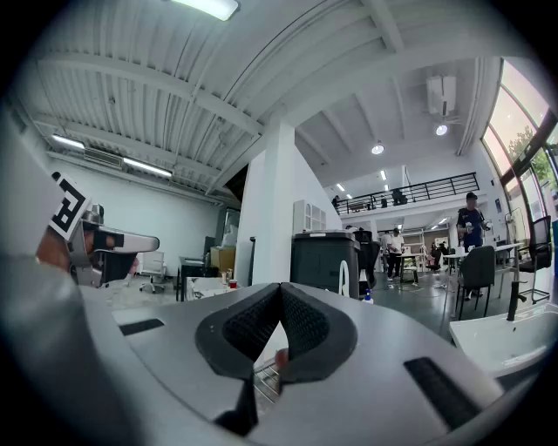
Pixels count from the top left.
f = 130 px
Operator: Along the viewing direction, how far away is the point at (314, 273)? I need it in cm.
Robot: roughly 102.1 centimetres
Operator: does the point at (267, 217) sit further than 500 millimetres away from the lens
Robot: yes
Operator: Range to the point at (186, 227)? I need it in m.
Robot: roughly 3.484 metres
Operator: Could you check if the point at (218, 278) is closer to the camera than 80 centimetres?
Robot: no
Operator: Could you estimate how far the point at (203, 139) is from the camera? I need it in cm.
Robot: roughly 194.7 centimetres
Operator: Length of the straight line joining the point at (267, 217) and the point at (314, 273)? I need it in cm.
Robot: roughly 61.1 centimetres
